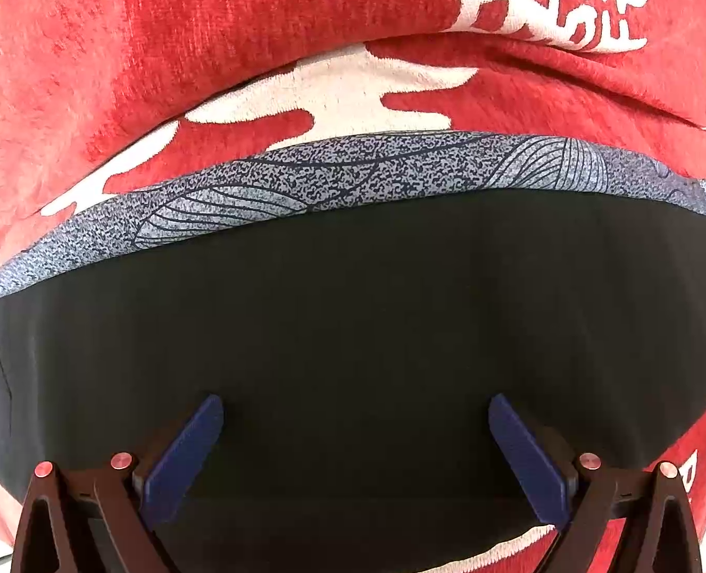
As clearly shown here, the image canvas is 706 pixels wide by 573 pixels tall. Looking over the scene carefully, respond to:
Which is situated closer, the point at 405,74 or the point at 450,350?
the point at 450,350

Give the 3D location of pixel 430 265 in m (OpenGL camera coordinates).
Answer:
(0.031, 0.009, -0.128)

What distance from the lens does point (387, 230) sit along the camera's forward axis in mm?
133

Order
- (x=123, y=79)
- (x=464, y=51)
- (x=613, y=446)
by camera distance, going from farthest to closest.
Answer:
(x=464, y=51) → (x=123, y=79) → (x=613, y=446)

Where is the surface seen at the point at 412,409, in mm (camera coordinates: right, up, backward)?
(22, -45, -111)

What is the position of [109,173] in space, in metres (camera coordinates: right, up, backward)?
(-0.178, 0.086, -0.176)

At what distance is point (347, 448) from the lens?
0.354ft

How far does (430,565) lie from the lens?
0.088 meters

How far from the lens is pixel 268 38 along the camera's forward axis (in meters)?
0.128

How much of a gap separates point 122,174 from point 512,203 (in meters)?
0.241

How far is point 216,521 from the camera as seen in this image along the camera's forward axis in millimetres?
97

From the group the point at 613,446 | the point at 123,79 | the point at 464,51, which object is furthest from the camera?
the point at 464,51

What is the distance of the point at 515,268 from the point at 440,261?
3.3cm

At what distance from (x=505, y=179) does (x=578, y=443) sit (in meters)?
0.123

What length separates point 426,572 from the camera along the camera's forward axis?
0.287 feet

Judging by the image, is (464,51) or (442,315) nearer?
(442,315)

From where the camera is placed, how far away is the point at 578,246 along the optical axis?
0.125 meters

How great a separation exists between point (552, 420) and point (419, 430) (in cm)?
5.7

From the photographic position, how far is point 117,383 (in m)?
0.124

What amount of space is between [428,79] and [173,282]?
0.611ft

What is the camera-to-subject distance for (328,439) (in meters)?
0.110

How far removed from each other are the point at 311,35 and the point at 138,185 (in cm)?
13.9
